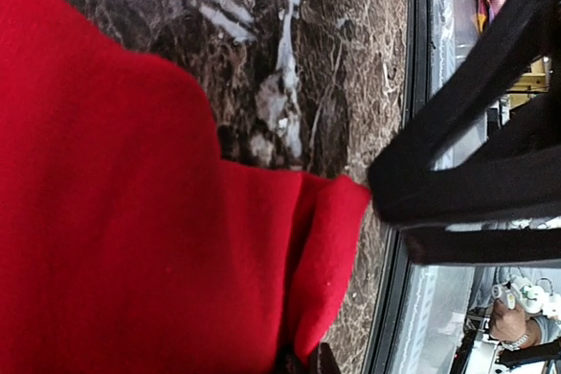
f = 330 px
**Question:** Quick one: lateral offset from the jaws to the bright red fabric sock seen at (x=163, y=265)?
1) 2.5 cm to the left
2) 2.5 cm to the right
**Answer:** 1) 2.5 cm to the left

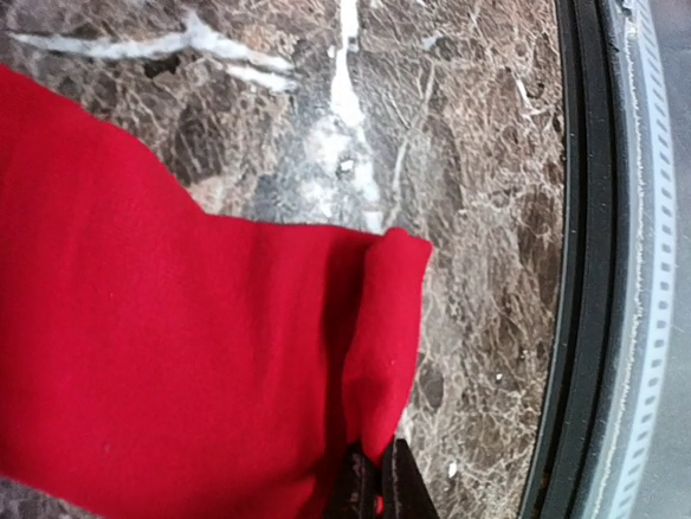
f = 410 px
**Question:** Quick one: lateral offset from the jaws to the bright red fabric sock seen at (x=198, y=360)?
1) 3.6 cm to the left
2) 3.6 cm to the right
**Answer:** 1) 3.6 cm to the left

